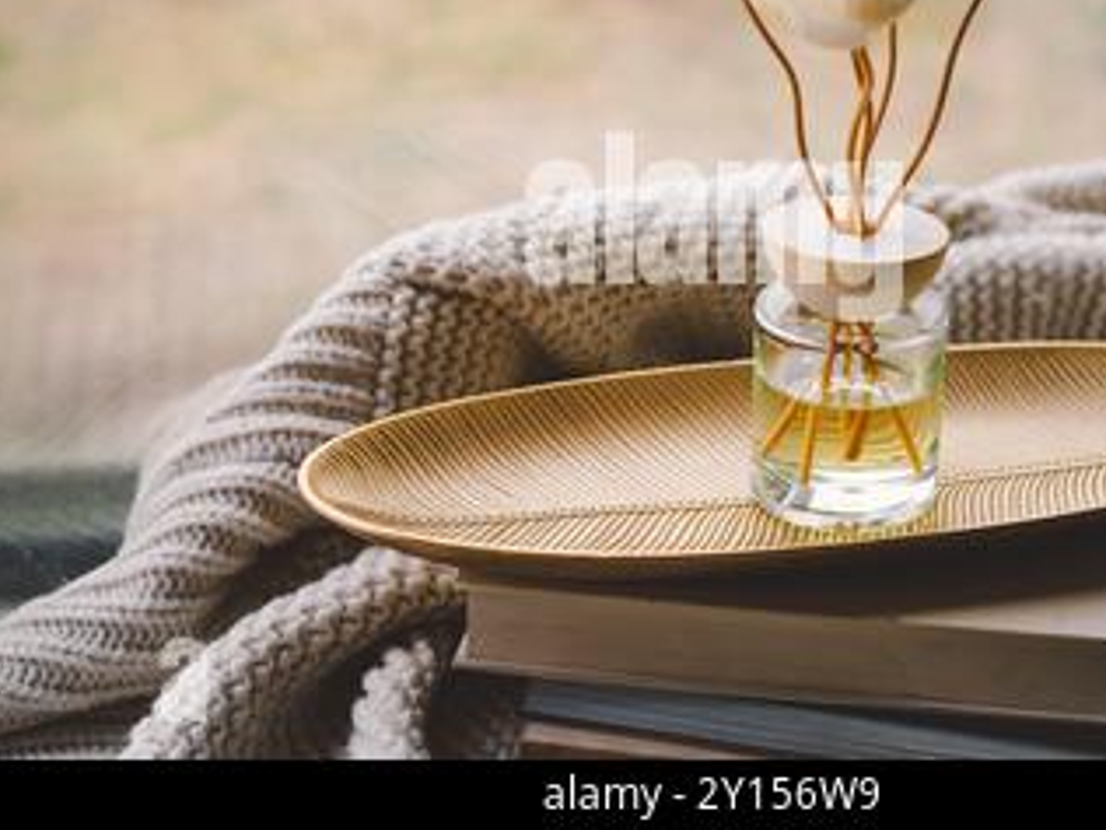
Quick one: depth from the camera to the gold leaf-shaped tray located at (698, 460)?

approximately 100.9 cm

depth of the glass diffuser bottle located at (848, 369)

approximately 97.4 cm

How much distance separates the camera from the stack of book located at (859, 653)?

approximately 93.8 cm

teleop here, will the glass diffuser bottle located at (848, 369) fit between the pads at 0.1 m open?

yes

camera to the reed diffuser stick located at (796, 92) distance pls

approximately 94.9 cm

